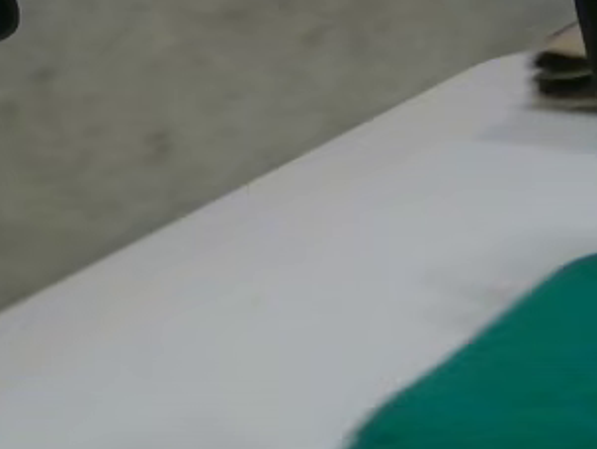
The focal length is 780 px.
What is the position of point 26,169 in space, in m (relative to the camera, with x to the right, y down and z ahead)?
(-0.229, -0.047, 0.647)

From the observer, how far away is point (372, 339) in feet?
1.28

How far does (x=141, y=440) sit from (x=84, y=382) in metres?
0.10

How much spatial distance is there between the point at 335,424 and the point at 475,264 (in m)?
0.14

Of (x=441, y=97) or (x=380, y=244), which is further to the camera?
(x=441, y=97)

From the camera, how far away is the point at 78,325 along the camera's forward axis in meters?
0.55

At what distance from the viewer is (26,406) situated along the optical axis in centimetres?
45.6

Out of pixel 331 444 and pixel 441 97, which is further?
pixel 441 97

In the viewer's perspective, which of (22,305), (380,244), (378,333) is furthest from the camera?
(22,305)

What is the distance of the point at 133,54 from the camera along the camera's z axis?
68.8 centimetres

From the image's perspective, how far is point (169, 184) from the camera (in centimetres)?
72.2

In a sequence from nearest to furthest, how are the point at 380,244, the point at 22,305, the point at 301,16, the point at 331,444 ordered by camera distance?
the point at 331,444 < the point at 380,244 < the point at 22,305 < the point at 301,16

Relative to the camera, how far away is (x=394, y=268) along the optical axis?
0.46m

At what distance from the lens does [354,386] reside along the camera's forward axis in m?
0.36

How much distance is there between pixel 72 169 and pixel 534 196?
1.279 feet

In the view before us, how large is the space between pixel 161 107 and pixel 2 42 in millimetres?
149

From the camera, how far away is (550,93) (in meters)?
0.63

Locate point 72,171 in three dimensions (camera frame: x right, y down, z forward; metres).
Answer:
(-0.197, -0.047, 0.669)

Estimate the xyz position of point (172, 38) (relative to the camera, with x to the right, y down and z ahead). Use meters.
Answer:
(-0.116, -0.172, 0.707)

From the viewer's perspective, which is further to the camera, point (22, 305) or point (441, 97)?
point (441, 97)

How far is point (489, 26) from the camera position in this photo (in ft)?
3.06

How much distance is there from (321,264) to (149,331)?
0.12 metres

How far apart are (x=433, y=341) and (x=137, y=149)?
1.346 feet
